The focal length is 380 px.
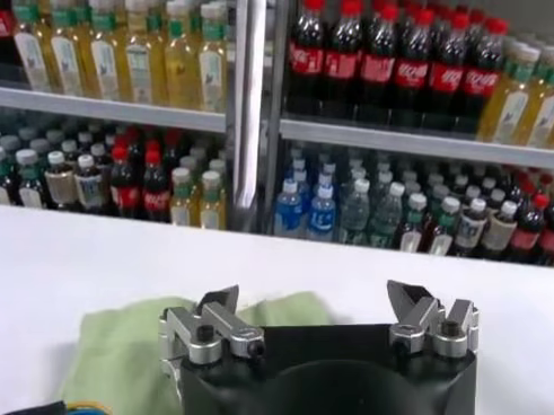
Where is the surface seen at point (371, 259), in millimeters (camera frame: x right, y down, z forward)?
(74, 41, 284)

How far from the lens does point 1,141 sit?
954 mm

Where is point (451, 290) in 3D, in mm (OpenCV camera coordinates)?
(127, 60, 261)

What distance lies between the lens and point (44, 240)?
27.9 cm

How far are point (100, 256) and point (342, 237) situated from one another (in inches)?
27.12

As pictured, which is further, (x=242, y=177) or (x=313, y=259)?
(x=242, y=177)

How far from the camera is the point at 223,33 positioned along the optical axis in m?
0.746

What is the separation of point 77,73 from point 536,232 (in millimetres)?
1072

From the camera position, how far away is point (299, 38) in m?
0.723

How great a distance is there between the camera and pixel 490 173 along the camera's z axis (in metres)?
0.990

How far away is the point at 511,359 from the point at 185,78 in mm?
754

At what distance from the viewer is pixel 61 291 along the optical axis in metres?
0.239

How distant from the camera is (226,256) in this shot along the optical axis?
277 mm

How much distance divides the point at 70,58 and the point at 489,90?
850 mm

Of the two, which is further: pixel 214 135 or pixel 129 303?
pixel 214 135

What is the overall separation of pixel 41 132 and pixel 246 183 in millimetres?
653

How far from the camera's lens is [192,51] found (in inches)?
30.11

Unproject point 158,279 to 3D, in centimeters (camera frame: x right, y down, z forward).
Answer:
(-7.7, 4.7, 25.2)

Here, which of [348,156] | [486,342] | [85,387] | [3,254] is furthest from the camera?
[348,156]

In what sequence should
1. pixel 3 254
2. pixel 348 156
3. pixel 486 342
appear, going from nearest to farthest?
pixel 486 342 < pixel 3 254 < pixel 348 156

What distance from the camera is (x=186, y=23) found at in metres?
0.747

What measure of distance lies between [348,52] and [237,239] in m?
0.574

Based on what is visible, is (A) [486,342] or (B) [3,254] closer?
(A) [486,342]
